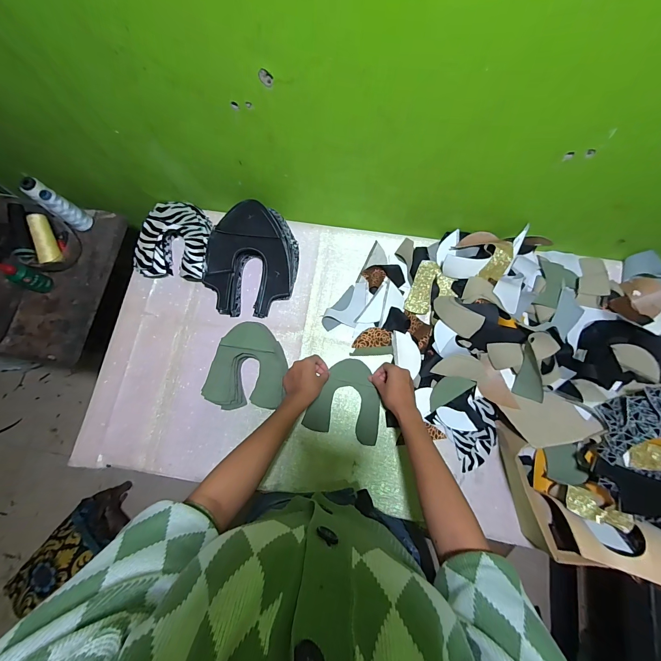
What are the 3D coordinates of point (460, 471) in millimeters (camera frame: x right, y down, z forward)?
(257, 279, 615)

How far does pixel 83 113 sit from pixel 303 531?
799 millimetres

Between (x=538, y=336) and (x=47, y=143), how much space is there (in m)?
1.097

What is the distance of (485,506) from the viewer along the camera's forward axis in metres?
0.600

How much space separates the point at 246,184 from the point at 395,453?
0.640m

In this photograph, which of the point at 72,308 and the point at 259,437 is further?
the point at 72,308

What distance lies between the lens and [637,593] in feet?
2.233

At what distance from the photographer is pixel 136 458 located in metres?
0.647

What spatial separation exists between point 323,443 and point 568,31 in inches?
26.94

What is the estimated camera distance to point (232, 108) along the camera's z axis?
1.615 feet

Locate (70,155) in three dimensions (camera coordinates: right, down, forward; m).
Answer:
(-0.581, -0.390, 0.694)

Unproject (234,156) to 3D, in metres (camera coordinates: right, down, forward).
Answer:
(-0.182, -0.329, 0.588)

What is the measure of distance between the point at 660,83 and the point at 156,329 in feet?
2.948

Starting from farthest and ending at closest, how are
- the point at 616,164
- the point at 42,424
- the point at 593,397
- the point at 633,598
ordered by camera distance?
the point at 42,424
the point at 633,598
the point at 593,397
the point at 616,164

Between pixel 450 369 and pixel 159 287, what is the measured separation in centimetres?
67.6

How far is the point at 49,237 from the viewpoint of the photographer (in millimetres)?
718

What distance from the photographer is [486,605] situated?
28.5 centimetres

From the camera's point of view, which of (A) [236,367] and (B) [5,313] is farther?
(B) [5,313]

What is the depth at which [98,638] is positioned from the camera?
0.179 metres

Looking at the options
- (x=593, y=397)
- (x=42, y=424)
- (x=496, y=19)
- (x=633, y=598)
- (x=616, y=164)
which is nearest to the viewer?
(x=496, y=19)

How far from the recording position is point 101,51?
17.53 inches

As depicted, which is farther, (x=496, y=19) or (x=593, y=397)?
(x=593, y=397)

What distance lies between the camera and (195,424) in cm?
65.5
